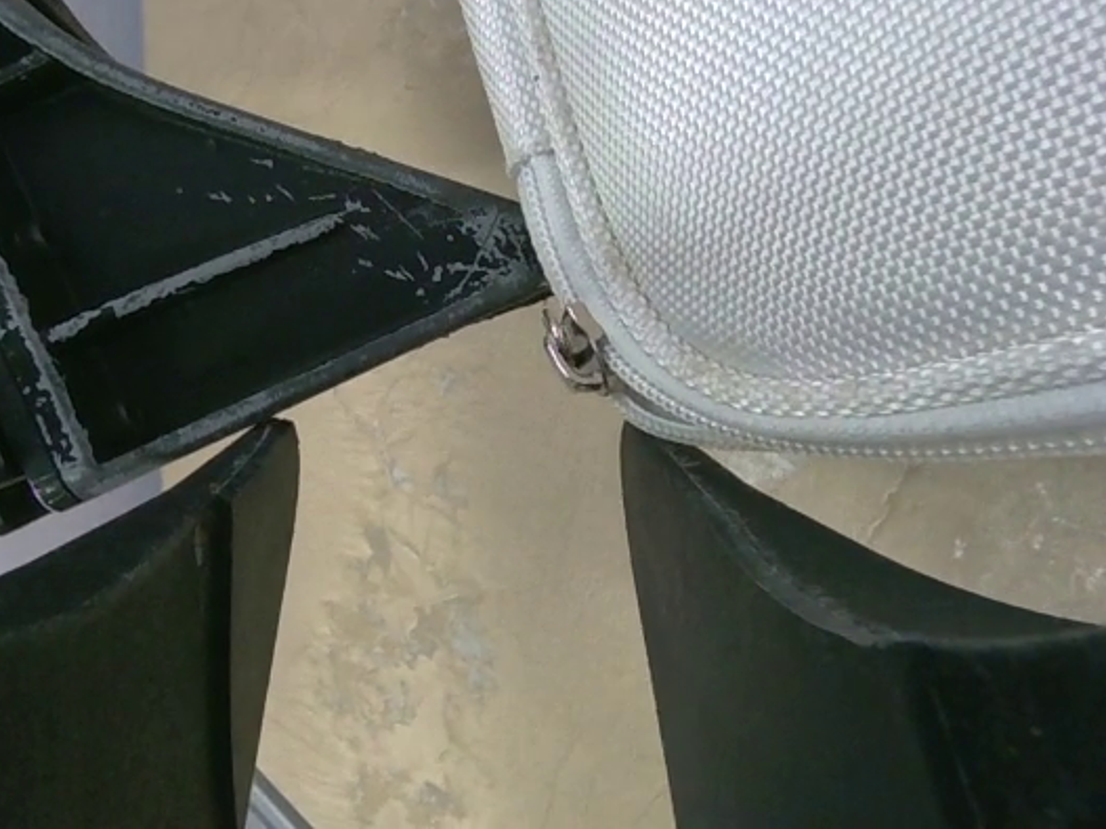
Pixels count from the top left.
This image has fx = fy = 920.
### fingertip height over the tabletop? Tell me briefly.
The fingertips are 9.1cm off the tabletop.

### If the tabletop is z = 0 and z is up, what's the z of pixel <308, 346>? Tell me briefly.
Relative to the tabletop, the height of pixel <308, 346> is 11.3cm.

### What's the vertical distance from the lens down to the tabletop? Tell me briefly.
The camera is 18.6cm above the tabletop.

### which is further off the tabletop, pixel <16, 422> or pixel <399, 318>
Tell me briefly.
Of pixel <16, 422> and pixel <399, 318>, pixel <16, 422> is higher.

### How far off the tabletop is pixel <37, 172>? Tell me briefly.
Pixel <37, 172> is 14.0cm above the tabletop.

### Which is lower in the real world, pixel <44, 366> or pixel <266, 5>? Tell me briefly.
Of pixel <44, 366> and pixel <266, 5>, pixel <266, 5> is lower.

